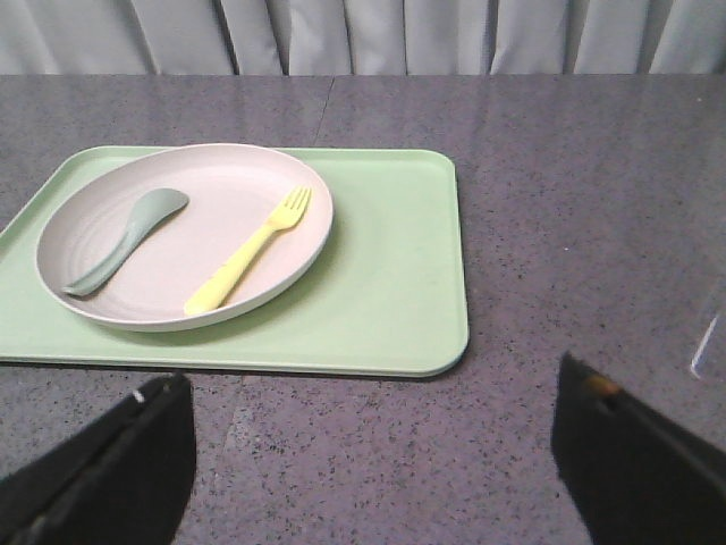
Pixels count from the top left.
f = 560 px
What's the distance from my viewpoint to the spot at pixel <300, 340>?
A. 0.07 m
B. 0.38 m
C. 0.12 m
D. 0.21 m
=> B. 0.38 m
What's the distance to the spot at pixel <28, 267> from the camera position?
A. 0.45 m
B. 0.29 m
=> A. 0.45 m
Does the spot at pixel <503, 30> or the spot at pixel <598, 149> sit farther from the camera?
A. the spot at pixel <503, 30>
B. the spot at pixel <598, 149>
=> A. the spot at pixel <503, 30>
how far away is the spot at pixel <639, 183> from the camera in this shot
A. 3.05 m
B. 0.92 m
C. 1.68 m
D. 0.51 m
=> D. 0.51 m
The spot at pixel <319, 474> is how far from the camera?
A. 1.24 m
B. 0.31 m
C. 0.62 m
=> B. 0.31 m
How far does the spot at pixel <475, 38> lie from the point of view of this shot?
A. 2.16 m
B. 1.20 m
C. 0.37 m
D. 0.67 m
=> D. 0.67 m
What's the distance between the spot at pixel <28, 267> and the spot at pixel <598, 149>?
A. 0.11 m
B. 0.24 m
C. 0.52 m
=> C. 0.52 m
